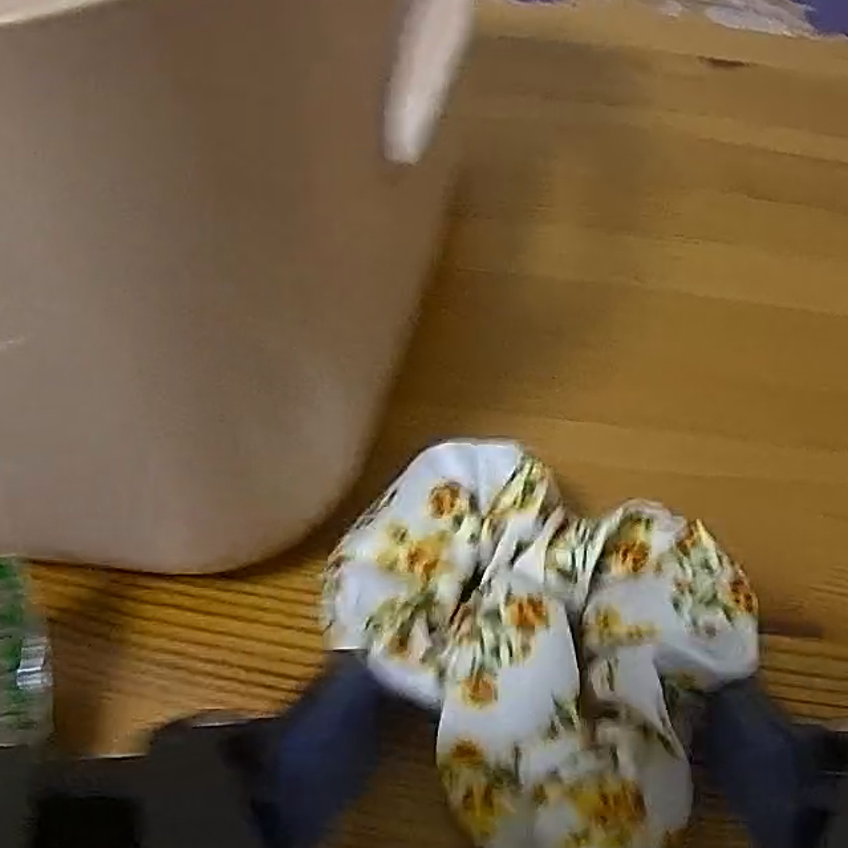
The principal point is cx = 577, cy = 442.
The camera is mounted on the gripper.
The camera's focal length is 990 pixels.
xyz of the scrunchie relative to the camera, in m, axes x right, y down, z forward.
[-0.002, 0.024, 0.132]
